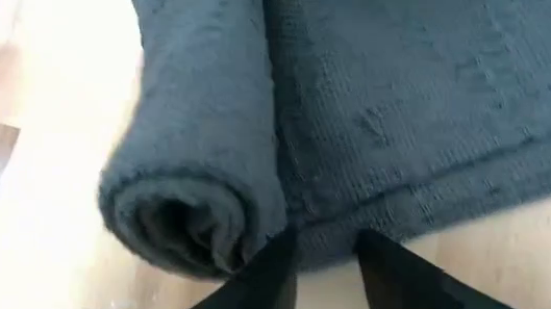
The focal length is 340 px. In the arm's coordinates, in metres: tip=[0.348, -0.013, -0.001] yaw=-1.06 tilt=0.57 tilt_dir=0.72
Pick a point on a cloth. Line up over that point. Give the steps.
Cloth: pixel (455, 100)
Where the gripper would land: (335, 246)
Gap right in the image: about 0.041 m
Gap up in the image: about 0.048 m
Image right, in the arm's axes = (cos(yaw), sin(yaw)) = (cos(-1.06), sin(-1.06)) = (0.489, -0.872)
Image up, in the arm's axes = (-sin(yaw), cos(yaw)) = (0.872, 0.489)
Move = gap right * image right + gap up * image up = 0.041 * (0.489, -0.872) + 0.048 * (0.872, 0.489) = (0.062, -0.012) m
Goal = tip + move = (0.348, -0.013) + (0.062, -0.012) = (0.410, -0.025) m
Length of the move = sqrt(0.062^2 + (-0.012)^2) = 0.063 m
Lined up before moving (within 0.02 m)? 0.063 >= 0.02, so no
